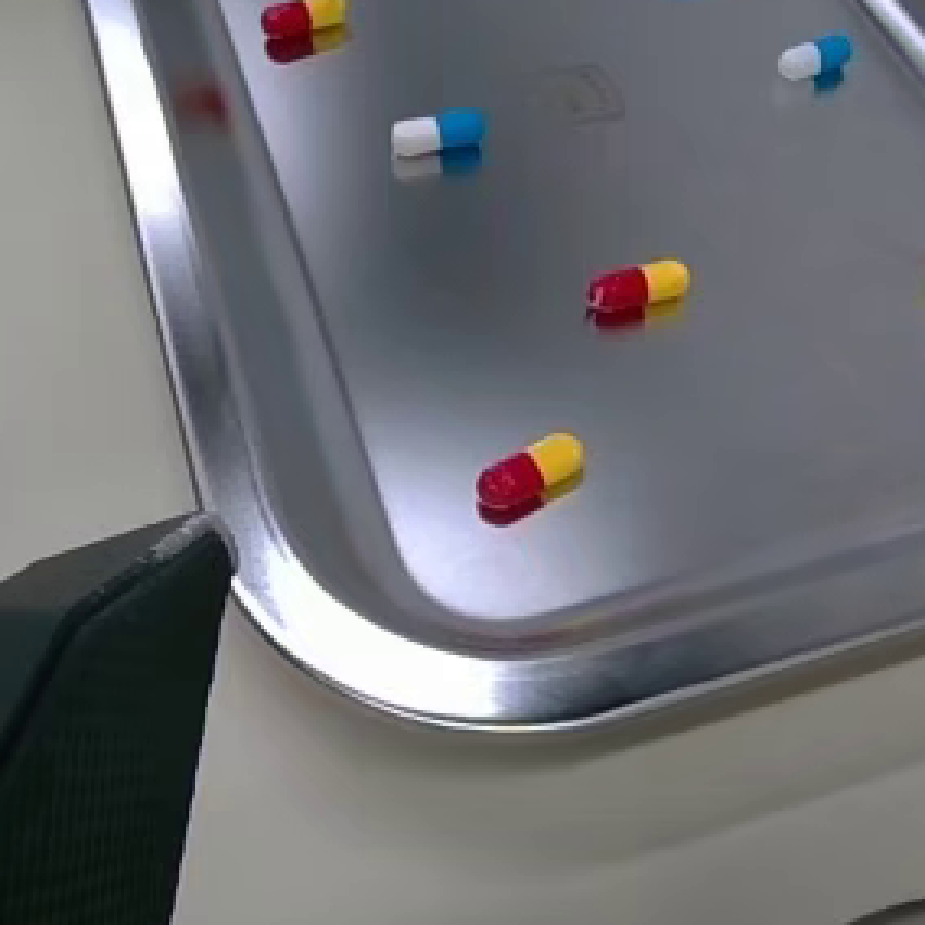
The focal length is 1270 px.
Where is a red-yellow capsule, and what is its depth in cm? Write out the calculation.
Position in the image: (620, 291)
Edges: (586, 298), (688, 276)
Size in the image = √((688 − 586)² + (298 − 276)²) = 104 px
True size ≈ 2.1 cm
Distance from the camera = focal length × true size / size in the image = 1270 × 2.1 / 104 = 25.6 cm
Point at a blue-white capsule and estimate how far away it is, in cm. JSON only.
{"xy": [460, 128], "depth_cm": 26.9}
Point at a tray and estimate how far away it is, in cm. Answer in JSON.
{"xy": [845, 454], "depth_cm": 23.1}
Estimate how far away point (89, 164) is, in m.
0.263
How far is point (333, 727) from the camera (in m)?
0.191
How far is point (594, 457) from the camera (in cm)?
22.6
